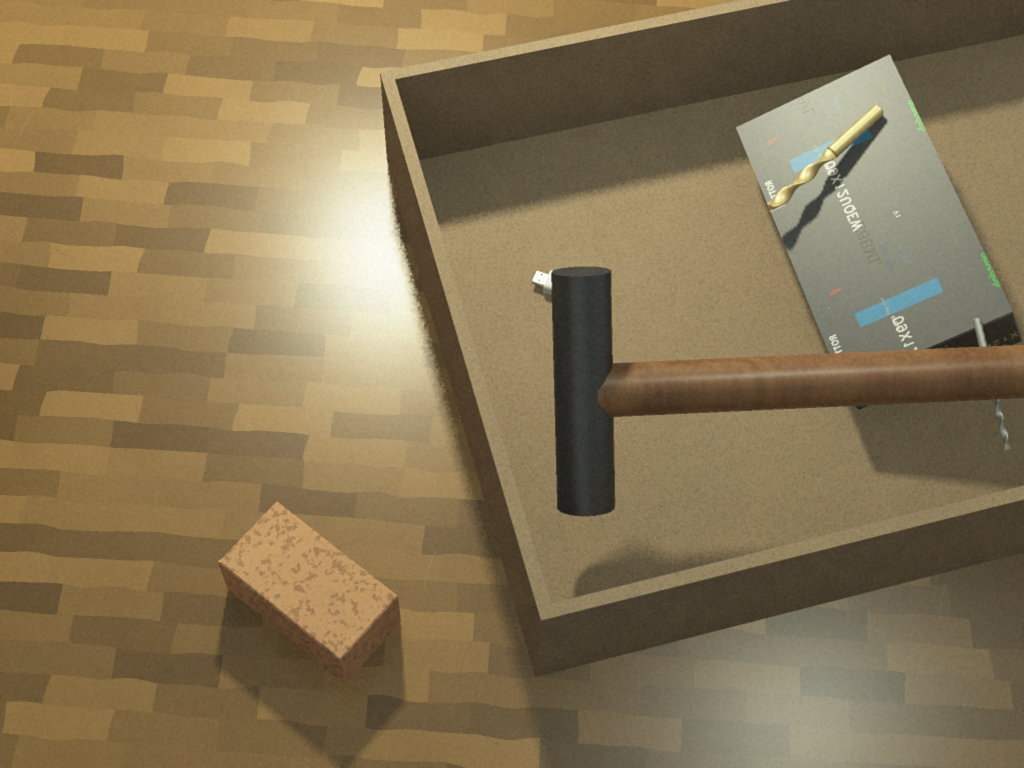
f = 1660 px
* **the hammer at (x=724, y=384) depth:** 740mm.
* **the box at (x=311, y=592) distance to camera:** 742mm.
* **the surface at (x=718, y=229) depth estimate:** 876mm.
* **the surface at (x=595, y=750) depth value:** 746mm.
